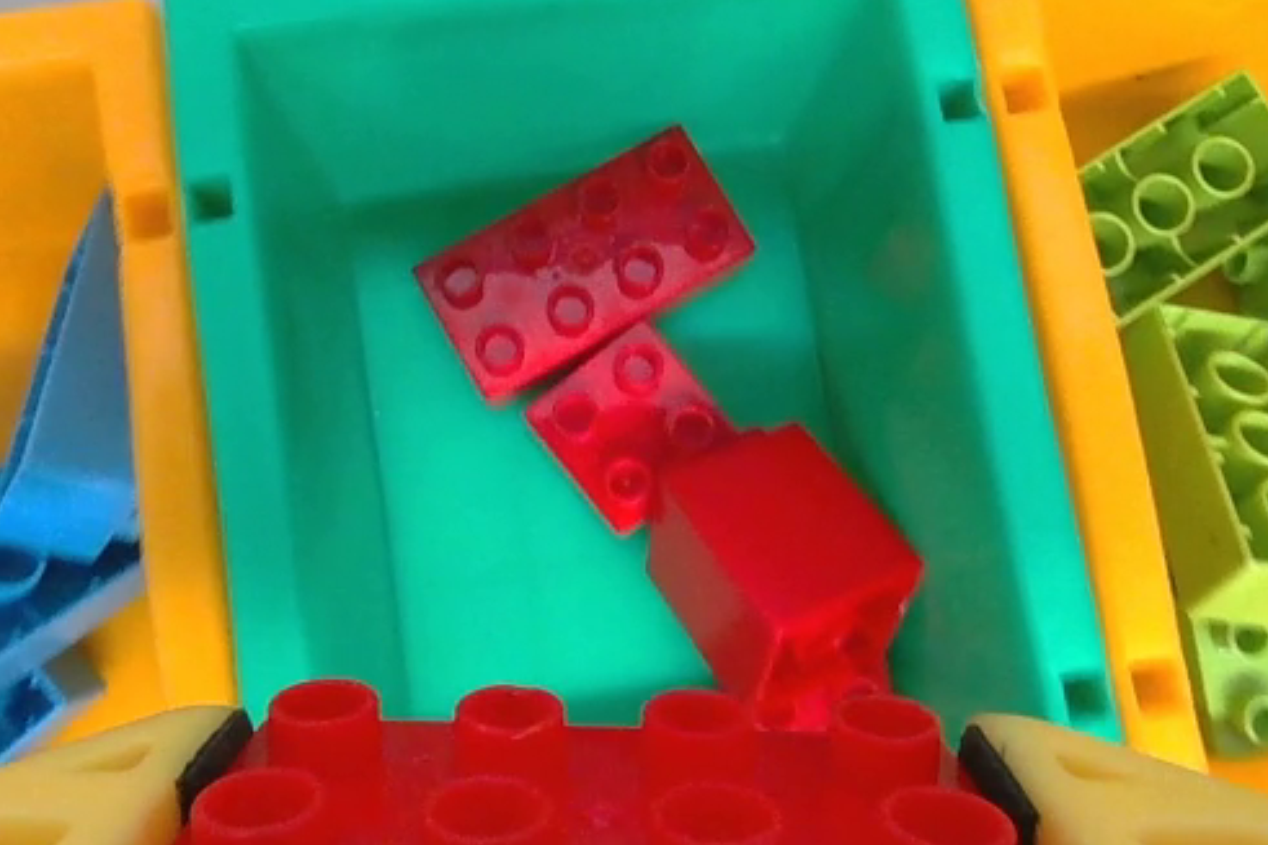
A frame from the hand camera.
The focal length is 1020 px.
Is the red lego at x=778, y=564 down or up from the red studded plastic brick at x=641, y=233, going by the image? -> down
Considering the gripper fingers open to 5.5 cm, is the red studded plastic brick at x=641, y=233 too wide to fit between them? Yes or no? -> no
